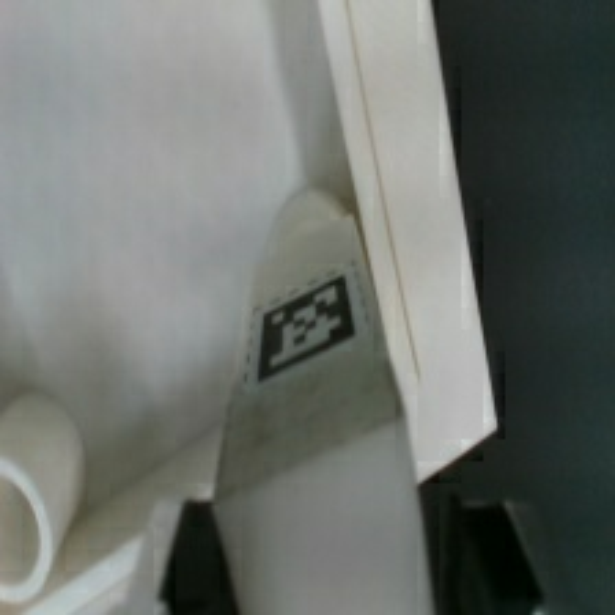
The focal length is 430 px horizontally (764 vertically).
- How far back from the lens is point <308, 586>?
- 64 millimetres
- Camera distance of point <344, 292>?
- 85 millimetres
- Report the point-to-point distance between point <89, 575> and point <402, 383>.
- 113 millimetres
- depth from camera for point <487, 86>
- 151 millimetres
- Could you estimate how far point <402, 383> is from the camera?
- 141 millimetres
